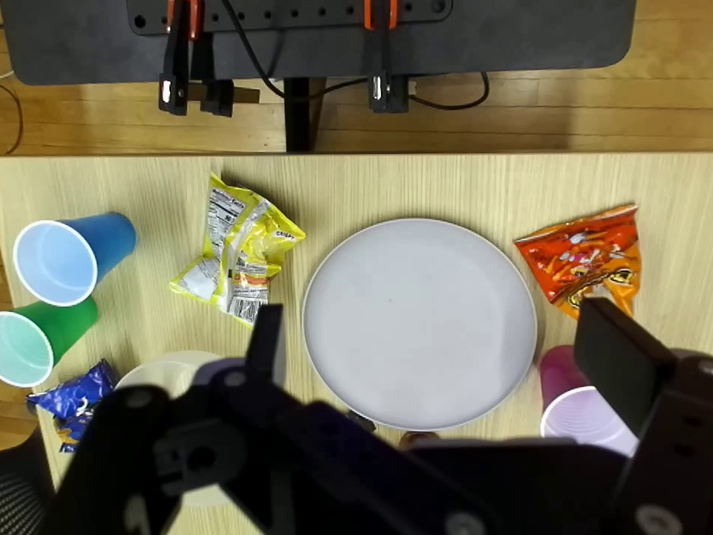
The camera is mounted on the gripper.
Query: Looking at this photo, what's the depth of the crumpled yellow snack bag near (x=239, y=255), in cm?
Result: 59.6 cm
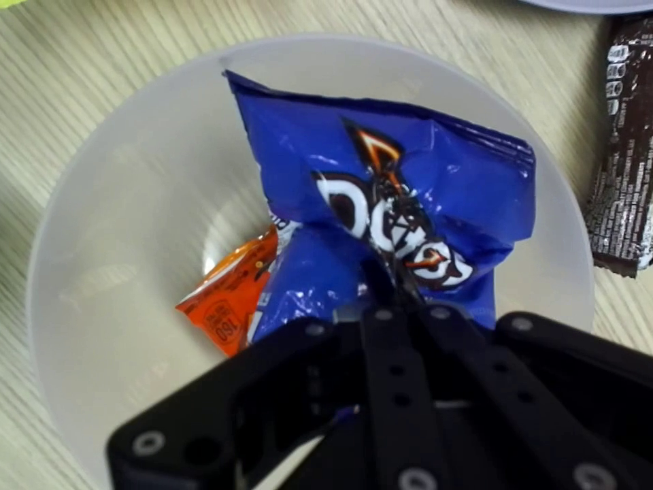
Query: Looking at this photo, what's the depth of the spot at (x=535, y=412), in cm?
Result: 8.6 cm
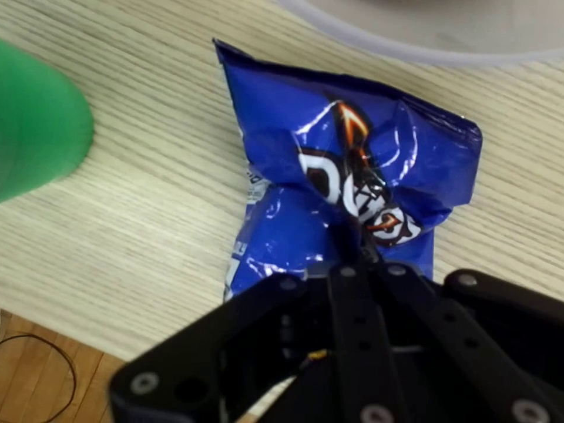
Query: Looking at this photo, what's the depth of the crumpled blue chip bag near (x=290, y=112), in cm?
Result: 14.7 cm
